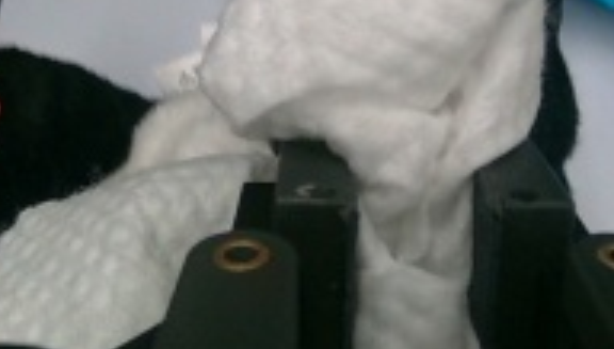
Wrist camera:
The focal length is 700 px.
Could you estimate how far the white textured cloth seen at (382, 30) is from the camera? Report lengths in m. 0.085
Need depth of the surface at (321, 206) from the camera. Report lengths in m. 0.077
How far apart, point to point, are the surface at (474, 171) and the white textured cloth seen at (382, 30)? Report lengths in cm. 2.1
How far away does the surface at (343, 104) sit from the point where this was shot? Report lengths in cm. 8.7
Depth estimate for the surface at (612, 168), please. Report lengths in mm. 279
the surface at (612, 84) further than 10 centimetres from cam yes
